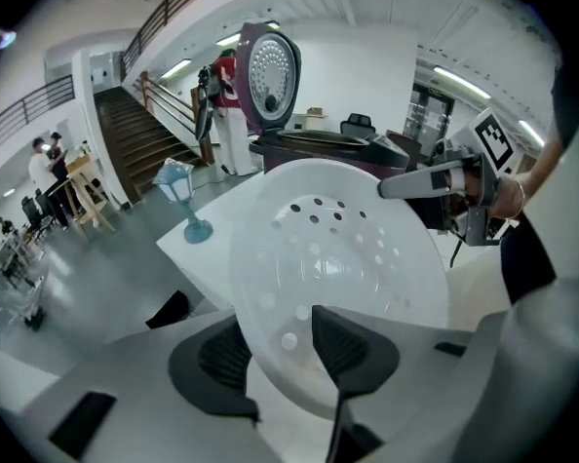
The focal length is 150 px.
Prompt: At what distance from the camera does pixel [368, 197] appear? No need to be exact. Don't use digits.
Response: eighteen centimetres

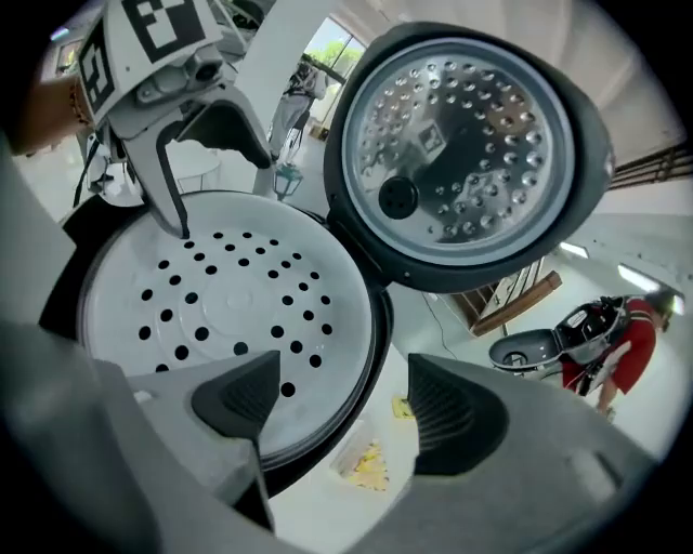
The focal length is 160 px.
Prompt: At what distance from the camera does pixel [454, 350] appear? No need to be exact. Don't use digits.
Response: one hundred forty-nine centimetres

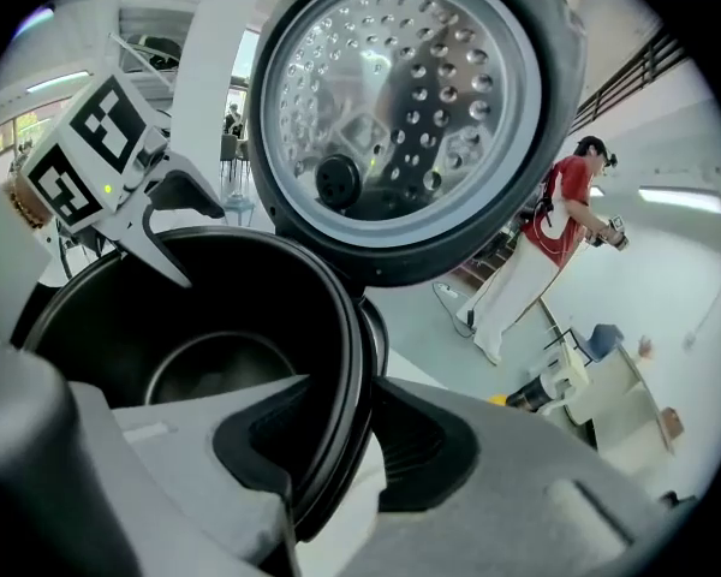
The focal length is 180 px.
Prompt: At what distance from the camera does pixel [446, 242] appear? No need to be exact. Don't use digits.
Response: eleven centimetres

